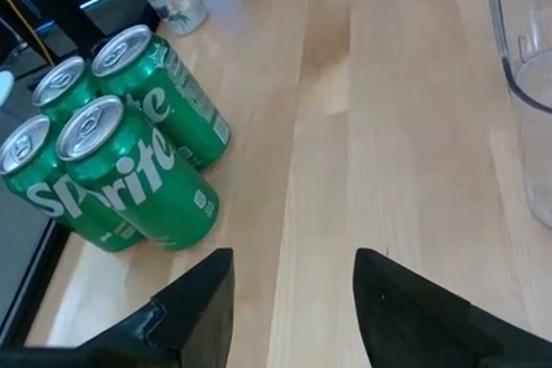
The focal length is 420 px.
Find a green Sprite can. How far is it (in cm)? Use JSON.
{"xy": [29, 166], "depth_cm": 29.4}
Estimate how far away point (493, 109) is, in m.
0.278
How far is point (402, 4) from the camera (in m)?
0.382
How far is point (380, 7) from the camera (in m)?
0.395
